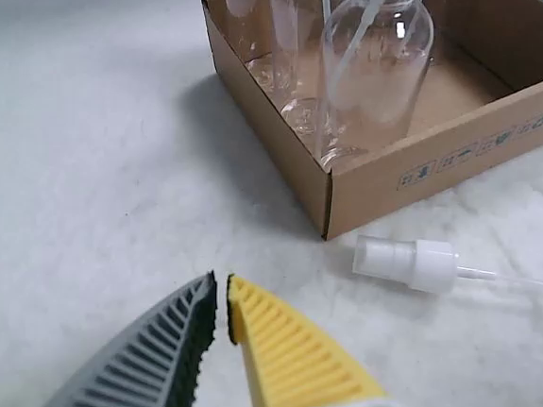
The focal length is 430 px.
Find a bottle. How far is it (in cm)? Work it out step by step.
Position in the image: (379, 36)
Opposite edges: (322, 67), (424, 76)
Size in pixels = √((424 − 322)² + (76 − 67)²) = 102 px
Real size ≈ 3.9 cm
Depth = focal length × real size ÷ size in pixels = 430 × 3.9 ÷ 102 = 16.4 cm
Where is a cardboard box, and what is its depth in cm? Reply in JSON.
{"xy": [387, 178], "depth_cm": 18.6}
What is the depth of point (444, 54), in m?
0.272
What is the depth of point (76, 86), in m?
0.298
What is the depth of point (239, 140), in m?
0.255
